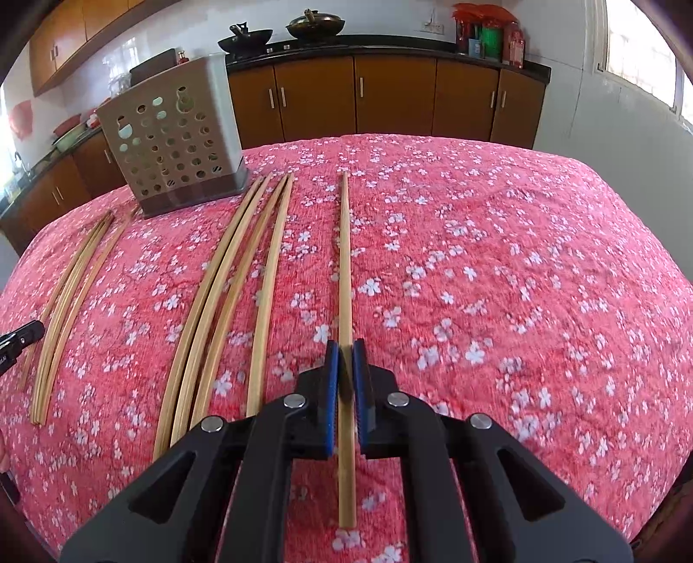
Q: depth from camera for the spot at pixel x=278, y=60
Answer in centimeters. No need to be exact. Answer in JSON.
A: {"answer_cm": 91}
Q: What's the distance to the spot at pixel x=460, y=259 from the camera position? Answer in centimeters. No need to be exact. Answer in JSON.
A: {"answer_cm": 17}
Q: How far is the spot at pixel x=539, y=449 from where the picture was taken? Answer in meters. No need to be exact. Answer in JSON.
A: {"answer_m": 0.08}
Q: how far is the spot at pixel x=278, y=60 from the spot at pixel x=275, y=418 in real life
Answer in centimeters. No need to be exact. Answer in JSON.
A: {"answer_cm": 140}
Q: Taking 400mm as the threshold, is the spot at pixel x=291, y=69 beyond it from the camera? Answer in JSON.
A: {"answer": true}
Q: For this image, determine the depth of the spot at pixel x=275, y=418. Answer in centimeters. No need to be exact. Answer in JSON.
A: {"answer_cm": 7}
